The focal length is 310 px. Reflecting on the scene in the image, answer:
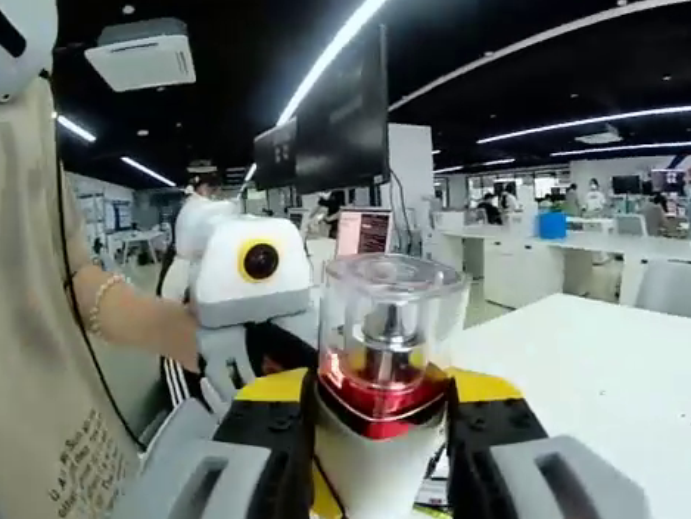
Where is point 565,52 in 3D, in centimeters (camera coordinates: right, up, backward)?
(215.3, 206.4, -199.6)

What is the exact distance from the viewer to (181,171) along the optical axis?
5467mm

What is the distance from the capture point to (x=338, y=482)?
0.10 meters

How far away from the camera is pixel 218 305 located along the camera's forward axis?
17.2 cm

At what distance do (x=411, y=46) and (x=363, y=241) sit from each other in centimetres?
269.5

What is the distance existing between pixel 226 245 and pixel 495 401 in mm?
154

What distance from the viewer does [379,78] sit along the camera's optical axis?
1.790 feet

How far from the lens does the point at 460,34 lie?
217.3 cm

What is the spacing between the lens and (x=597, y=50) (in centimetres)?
174.9

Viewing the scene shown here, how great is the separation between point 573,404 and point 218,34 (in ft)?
10.47

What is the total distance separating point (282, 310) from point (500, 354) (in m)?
0.68

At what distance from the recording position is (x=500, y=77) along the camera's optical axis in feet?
9.45

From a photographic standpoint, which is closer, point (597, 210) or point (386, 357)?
point (386, 357)

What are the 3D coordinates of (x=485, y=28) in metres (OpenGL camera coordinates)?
(1.200, 2.060, -1.994)

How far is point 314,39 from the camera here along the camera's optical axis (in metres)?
2.27

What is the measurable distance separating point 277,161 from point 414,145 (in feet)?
11.96

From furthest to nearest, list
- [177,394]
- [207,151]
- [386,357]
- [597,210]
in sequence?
[207,151], [597,210], [177,394], [386,357]

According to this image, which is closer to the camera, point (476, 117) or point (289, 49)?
point (289, 49)

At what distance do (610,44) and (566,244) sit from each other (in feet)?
6.86

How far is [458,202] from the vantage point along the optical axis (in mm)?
5126

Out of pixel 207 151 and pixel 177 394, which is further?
pixel 207 151

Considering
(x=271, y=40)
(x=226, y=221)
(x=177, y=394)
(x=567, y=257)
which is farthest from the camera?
(x=567, y=257)

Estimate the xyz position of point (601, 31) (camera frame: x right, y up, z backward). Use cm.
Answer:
(221.3, 199.7, -143.9)
